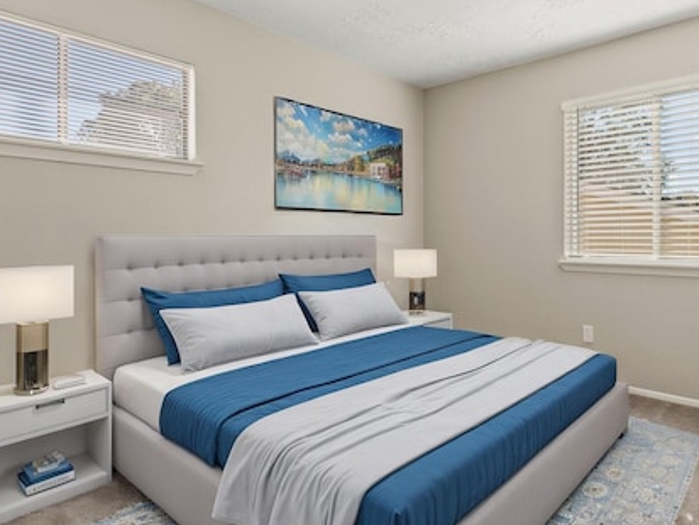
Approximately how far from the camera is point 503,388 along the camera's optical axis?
7.15 feet

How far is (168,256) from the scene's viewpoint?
10.3 ft

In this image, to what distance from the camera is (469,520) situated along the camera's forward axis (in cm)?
158

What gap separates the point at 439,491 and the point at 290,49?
10.9 ft

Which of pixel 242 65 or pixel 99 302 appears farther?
pixel 242 65

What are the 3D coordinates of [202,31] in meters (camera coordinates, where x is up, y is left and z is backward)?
(1.54, 0.96, -3.27)

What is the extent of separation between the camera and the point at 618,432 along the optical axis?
2665 millimetres

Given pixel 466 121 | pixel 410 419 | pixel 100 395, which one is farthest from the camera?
pixel 466 121

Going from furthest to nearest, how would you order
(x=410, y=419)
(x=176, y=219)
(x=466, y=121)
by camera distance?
(x=466, y=121) > (x=176, y=219) > (x=410, y=419)

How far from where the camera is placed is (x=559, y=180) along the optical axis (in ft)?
12.6

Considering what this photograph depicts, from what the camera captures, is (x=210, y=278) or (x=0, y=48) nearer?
(x=0, y=48)

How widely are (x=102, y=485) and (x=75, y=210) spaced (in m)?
1.40

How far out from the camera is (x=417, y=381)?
2.27 m

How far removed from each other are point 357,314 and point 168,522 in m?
1.58

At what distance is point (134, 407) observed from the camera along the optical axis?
264 cm

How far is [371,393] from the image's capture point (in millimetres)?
2145

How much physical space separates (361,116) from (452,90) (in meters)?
1.02

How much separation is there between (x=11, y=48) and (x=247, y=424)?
2.26 meters

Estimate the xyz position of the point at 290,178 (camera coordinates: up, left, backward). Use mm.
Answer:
(656, 438, -3815)

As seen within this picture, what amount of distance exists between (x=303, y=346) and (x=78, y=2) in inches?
90.7

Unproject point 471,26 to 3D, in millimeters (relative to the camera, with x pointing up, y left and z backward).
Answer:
(1702, -882, -3311)

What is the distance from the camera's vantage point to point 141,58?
3065mm

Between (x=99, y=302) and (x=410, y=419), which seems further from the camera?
(x=99, y=302)
